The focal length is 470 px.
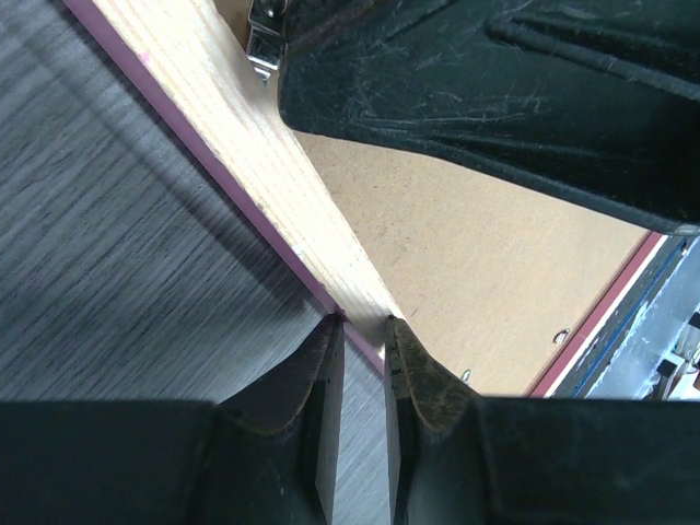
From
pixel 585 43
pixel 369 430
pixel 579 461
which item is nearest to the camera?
pixel 579 461

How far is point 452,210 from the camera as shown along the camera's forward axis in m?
0.168

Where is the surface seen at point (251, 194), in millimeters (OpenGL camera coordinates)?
(-22, 15, -106)

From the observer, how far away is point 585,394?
49.5 centimetres

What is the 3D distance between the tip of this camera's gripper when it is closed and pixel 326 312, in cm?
1.3

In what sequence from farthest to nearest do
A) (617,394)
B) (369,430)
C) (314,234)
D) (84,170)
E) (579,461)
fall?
(617,394) > (369,430) > (314,234) > (84,170) > (579,461)

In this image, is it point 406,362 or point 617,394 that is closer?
point 406,362

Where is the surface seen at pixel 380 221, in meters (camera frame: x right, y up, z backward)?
(0.009, 0.013, -0.146)

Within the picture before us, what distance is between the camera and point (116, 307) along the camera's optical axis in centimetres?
10.8

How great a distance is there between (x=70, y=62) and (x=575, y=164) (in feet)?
0.298

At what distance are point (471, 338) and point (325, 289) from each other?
0.378 feet

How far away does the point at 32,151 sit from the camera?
0.084 m

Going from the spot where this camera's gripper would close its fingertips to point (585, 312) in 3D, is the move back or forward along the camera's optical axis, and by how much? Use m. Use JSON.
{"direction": "forward", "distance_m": 0.180}

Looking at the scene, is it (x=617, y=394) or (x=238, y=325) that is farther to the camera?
(x=617, y=394)

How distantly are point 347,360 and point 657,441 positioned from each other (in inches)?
5.86

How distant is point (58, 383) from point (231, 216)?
0.175 feet

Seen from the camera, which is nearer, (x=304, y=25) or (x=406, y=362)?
(x=304, y=25)

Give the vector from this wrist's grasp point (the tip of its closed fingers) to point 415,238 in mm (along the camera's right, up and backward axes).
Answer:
(19, 27, -12)

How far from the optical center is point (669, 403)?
0.033 meters

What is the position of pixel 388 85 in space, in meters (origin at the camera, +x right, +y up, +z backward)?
(0.006, 0.027, -0.072)

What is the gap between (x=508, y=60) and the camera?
0.223 feet

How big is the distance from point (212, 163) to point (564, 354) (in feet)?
1.000

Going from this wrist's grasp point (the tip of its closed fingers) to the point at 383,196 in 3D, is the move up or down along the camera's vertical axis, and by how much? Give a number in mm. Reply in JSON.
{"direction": "up", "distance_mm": 39}

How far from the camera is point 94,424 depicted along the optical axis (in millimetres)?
33

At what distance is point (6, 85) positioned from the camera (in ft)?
0.257

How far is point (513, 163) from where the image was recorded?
8.3 centimetres

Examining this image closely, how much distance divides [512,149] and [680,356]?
40.83 inches
